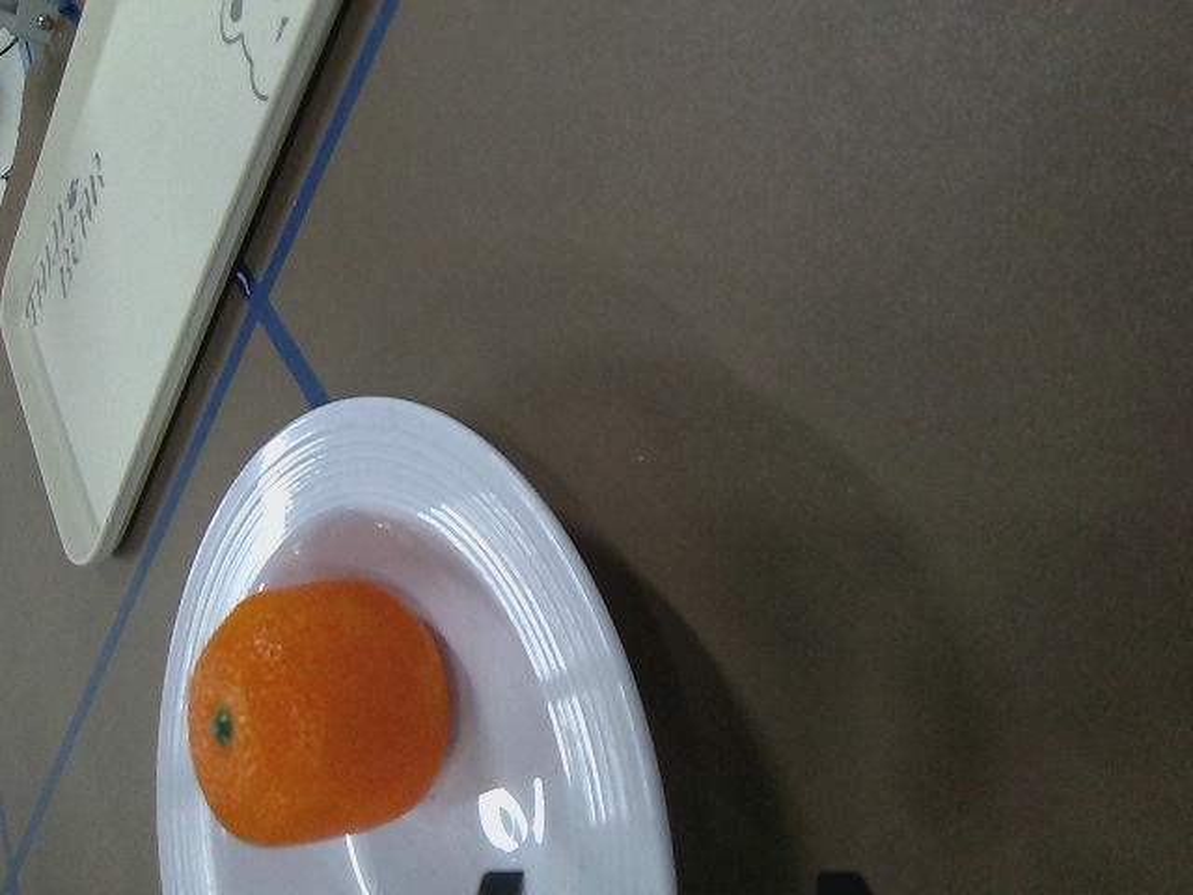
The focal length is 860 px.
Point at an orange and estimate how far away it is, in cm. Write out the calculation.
Position in the image: (321, 698)
Edges: (188, 735), (448, 686)
Size in the image = √((448 − 188)² + (735 − 686)²) = 265 px
Actual size ≈ 6.2 cm
Distance = focal length × actual size / size in the image = 860 × 6.2 / 265 = 20.1 cm
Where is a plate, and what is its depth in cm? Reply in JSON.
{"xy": [375, 489], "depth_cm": 22.7}
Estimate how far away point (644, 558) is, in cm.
20.9
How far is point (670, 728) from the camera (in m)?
0.200
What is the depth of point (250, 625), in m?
0.210
